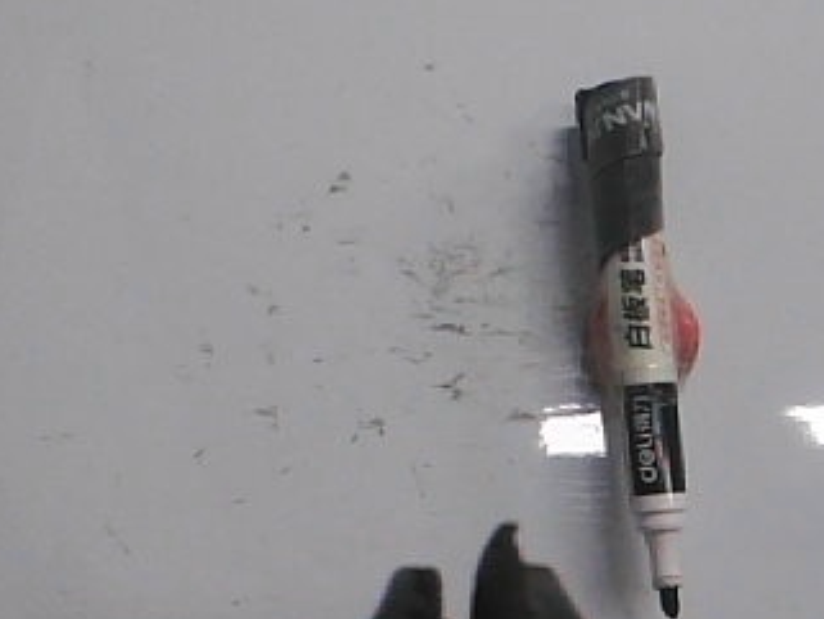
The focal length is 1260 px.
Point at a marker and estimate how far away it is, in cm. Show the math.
Location: (645, 330)
Endpoints: (629, 78), (657, 591)
Size in the image = √((657 − 629)² + (591 − 78)²) = 514 px
Real size ≈ 13.1 cm
Depth = focal length × real size / size in the image = 1260 × 13.1 / 514 = 32.1 cm
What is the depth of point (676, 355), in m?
0.32
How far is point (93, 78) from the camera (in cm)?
34.9
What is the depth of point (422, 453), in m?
0.34
